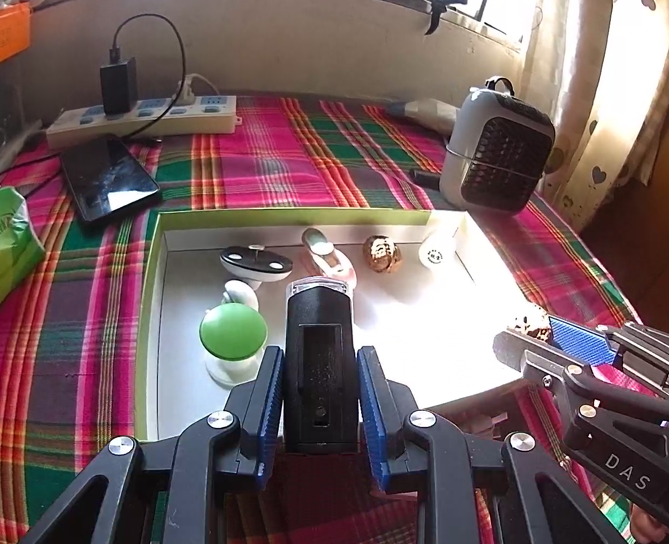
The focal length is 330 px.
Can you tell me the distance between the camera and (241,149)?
33.4cm

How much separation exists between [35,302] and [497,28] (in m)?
0.818

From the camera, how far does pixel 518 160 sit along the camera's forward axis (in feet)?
0.954

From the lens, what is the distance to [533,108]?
0.263 m

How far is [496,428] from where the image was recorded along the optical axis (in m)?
0.176

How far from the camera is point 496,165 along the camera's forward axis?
29.4 cm

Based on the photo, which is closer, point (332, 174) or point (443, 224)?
point (443, 224)

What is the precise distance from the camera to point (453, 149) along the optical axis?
0.990 ft

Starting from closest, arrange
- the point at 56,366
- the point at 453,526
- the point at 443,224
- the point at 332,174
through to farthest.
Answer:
the point at 453,526 → the point at 56,366 → the point at 443,224 → the point at 332,174

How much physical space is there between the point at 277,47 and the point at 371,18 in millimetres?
164

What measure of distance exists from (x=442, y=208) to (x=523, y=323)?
20.9 cm

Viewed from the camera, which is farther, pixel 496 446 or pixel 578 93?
pixel 578 93

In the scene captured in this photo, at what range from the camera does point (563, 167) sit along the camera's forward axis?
437mm

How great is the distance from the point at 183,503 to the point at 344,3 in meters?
0.590

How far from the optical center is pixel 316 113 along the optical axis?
0.450 meters

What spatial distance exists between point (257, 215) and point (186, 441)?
169 millimetres

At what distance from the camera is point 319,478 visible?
14.2 centimetres

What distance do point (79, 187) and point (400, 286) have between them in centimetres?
29.4

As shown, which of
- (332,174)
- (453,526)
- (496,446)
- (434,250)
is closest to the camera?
(453,526)

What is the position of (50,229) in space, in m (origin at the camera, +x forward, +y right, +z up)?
(0.203, -0.239, 0.036)

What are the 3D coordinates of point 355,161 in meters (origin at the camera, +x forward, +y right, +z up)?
(0.366, 0.025, 0.127)

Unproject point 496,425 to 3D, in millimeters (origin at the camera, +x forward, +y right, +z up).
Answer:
(180, 105, -98)

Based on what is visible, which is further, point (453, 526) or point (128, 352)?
point (128, 352)
